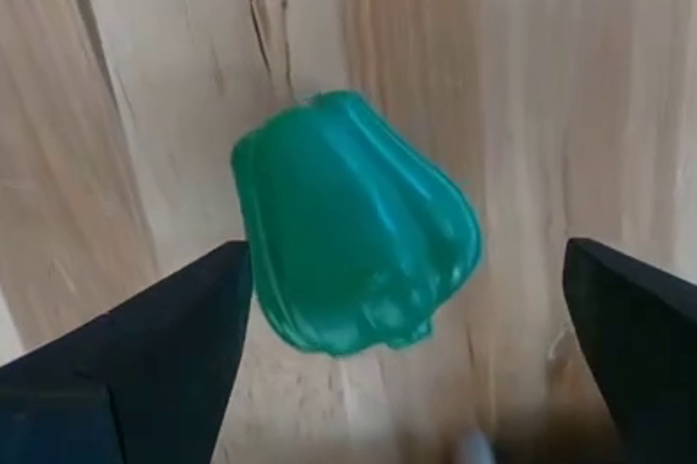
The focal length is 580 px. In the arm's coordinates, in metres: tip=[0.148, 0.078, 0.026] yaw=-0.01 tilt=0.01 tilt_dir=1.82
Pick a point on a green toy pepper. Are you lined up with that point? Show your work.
Green toy pepper: pixel (353, 221)
Where the gripper would land: (416, 263)
Error right in the image ≈ -0.012 m
Error up in the image ≈ 0.008 m
Image right, in the arm's axes = (cos(yaw), sin(yaw)) = (cos(-0.01), sin(-0.01)) = (1.000, -0.010)
Image up, in the arm's axes = (-sin(yaw), cos(yaw)) = (0.010, 1.000)
Move = error right · image right + error up · image up = -0.012 · (1.000, -0.010) + 0.008 · (0.010, 1.000) = (-0.012, 0.008) m
Goal = tip + move = (0.148, 0.078) + (-0.012, 0.008) = (0.136, 0.086) m
Distance to move = √((-0.012)² + 0.008²) = 0.014 m
Lined up (within 0.02 m)? 0.014 < 0.02, so yes
